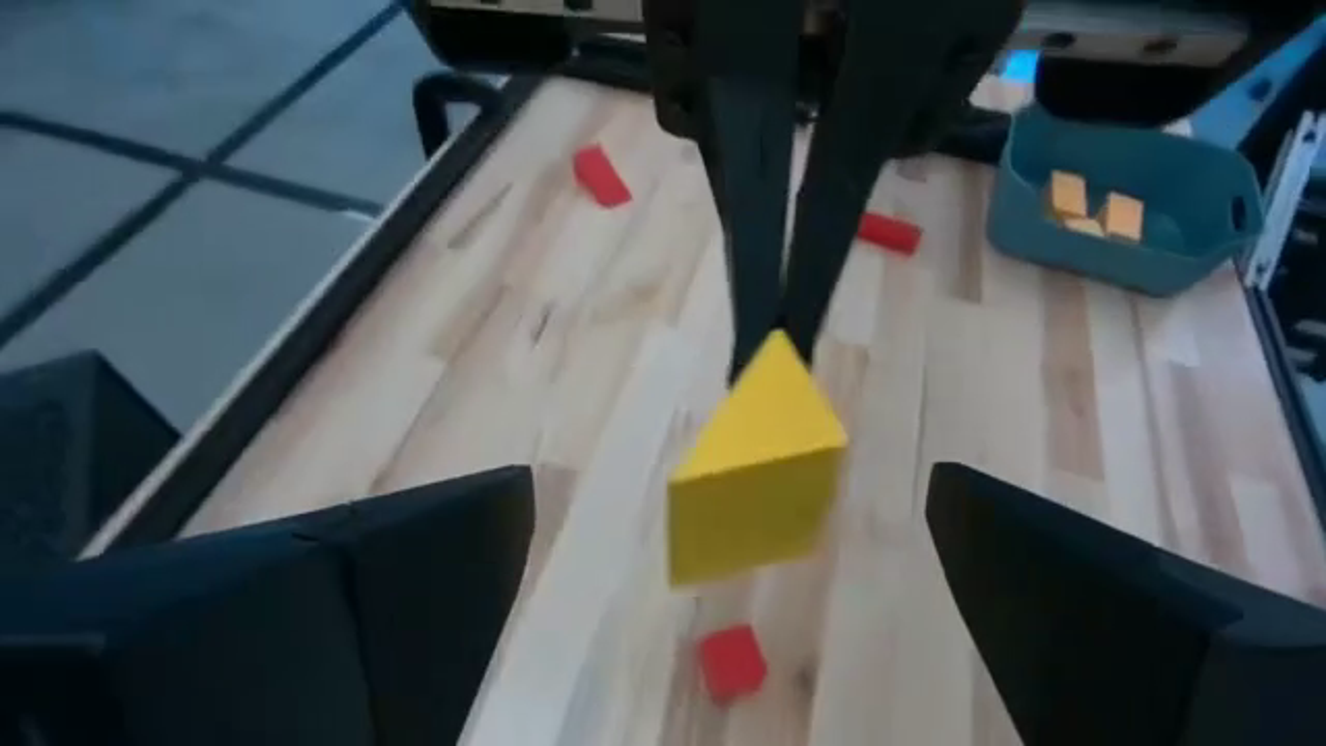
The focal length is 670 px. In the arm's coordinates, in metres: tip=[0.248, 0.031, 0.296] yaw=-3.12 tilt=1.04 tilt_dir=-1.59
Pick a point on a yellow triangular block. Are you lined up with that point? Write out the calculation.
Yellow triangular block: pixel (757, 461)
Where the gripper would land if lowered straight down: (731, 496)
Offset right in the image ≈ 0.003 m
Offset up in the image ≈ 0.004 m
Image right, in the arm's axes = (cos(yaw), sin(yaw)) = (cos(-3.12), sin(-3.12)) = (-1.000, -0.022)
Image up, in the arm's axes = (-sin(yaw), cos(yaw)) = (0.022, -1.000)
Move = offset right × image right + offset up × image up = 0.003 × (-1.000, -0.022) + 0.004 × (0.022, -1.000) = (-0.003, -0.004) m
Target = tip + move = (0.248, 0.031) + (-0.003, -0.004) = (0.245, 0.027) m
Length of the move = √((-0.003)² + (-0.004)²) = 0.005 m
Lined up (within 0.02 m)? 0.005 < 0.02, so yes
